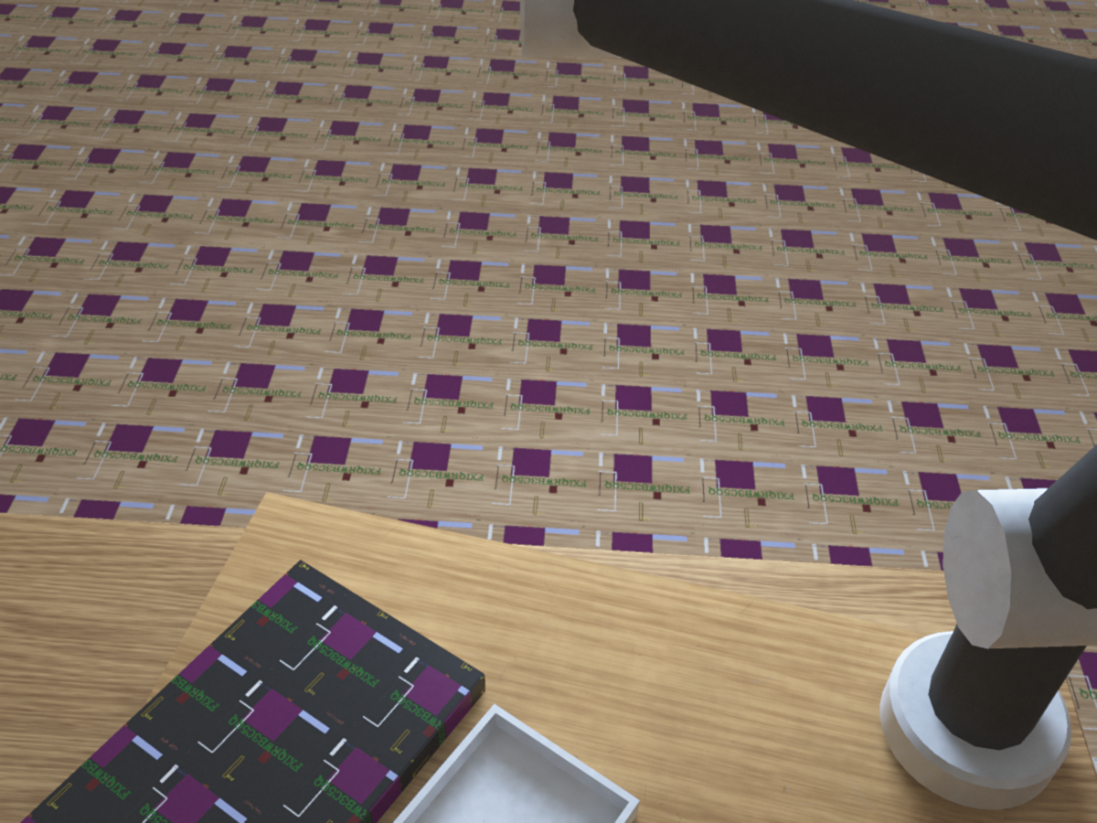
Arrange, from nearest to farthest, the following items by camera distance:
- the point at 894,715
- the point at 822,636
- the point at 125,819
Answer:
the point at 125,819
the point at 894,715
the point at 822,636

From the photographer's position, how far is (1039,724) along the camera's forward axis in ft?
2.290

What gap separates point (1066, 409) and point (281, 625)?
1.894 metres

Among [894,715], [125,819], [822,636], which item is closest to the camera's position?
[125,819]

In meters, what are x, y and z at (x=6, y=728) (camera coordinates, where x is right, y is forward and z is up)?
(-0.348, 0.719, -0.203)

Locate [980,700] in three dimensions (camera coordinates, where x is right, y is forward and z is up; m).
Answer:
(0.255, 0.660, -0.170)

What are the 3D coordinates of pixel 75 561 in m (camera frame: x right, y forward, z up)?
(-0.344, 0.814, -0.109)

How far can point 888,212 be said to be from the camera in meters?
2.678

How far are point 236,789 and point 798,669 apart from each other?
14.67 inches

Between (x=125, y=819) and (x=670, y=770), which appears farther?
(x=670, y=770)

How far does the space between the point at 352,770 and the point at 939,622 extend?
0.418m

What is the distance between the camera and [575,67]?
3.152m

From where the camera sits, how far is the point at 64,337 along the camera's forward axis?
90.08 inches

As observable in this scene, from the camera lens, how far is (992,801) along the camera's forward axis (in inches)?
26.88

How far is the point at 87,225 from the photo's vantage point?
256.5 centimetres

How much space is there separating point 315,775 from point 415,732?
6.5cm

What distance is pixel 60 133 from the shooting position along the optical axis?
283.9 cm

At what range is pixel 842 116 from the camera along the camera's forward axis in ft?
1.739

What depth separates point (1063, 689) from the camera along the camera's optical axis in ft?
2.486

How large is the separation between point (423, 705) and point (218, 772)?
5.08 inches

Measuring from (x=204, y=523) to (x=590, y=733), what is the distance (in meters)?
1.378

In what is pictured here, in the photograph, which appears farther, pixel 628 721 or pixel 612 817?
pixel 628 721
